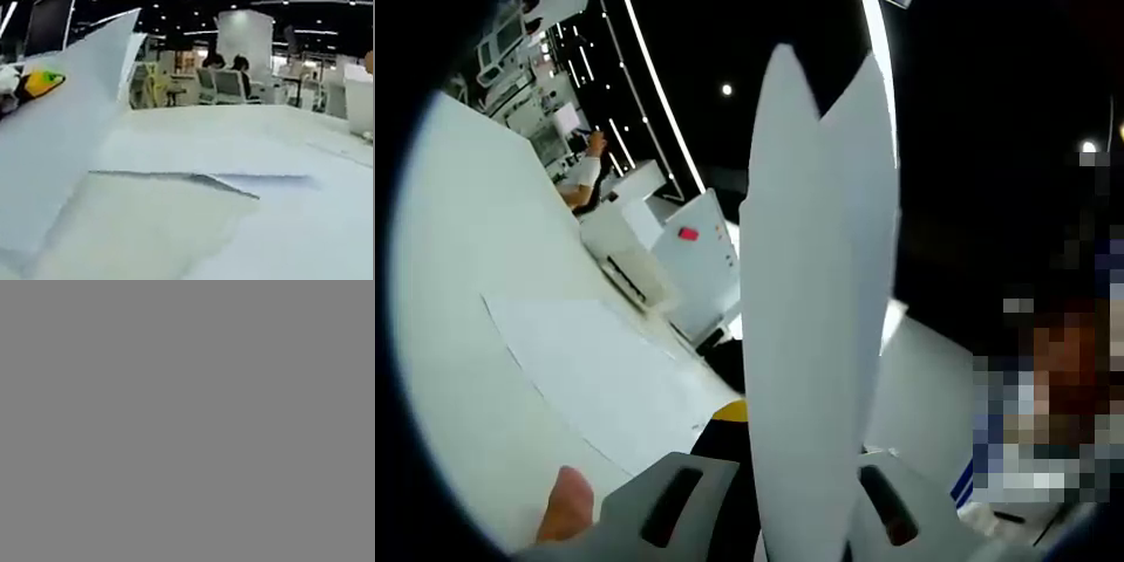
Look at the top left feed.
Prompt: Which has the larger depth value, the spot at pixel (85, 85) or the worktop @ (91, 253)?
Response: The spot at pixel (85, 85).

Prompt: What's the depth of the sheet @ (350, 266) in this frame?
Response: 16.0 centimeters.

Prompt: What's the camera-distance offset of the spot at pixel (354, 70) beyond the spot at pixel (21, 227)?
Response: 247.6 centimeters.

